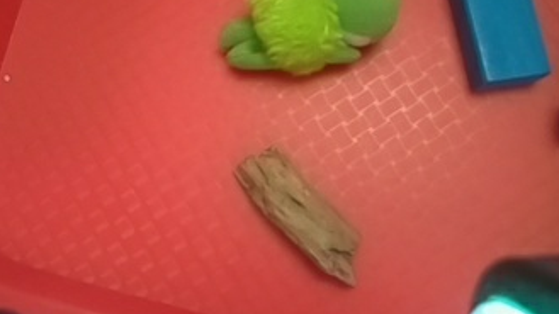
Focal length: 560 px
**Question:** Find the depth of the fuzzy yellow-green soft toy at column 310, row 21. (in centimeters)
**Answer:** About 20.7 cm from the camera.

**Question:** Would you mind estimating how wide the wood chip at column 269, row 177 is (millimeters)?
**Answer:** About 21 mm, judging by the image.

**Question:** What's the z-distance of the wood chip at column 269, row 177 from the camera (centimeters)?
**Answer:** About 22.1 cm from the camera.

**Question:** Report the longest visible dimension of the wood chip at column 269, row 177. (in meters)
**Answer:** About 0.060 m, I think.

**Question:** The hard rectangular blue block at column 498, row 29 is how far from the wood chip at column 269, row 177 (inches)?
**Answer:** 4.3 in

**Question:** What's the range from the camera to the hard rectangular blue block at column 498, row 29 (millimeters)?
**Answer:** Roughly 223 mm from the viewpoint.

